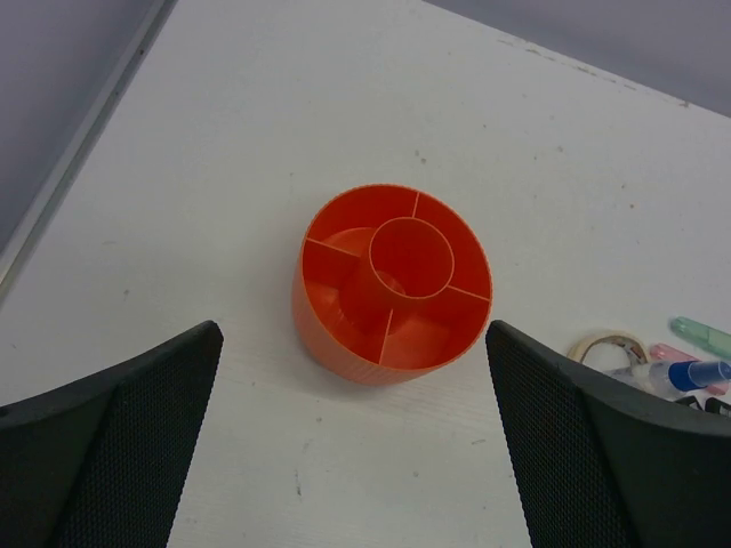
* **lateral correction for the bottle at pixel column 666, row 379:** 25 centimetres to the right
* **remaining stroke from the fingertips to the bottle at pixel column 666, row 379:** 10 centimetres
